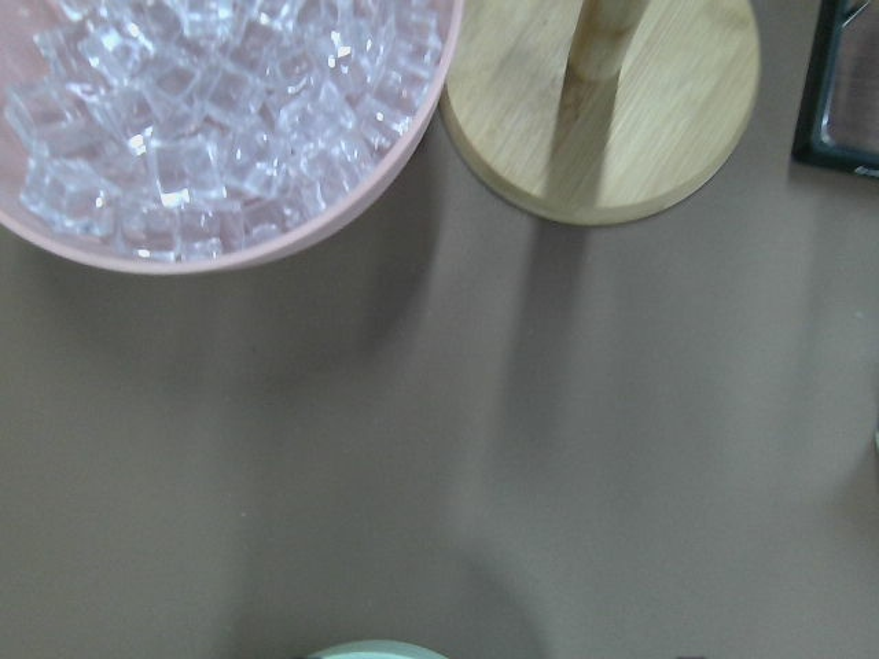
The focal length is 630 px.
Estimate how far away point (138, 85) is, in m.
0.266
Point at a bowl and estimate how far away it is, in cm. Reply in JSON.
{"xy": [25, 19], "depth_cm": 26.1}
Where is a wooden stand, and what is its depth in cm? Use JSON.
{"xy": [596, 122], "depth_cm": 29.5}
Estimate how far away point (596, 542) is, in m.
0.292
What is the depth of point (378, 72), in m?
0.245
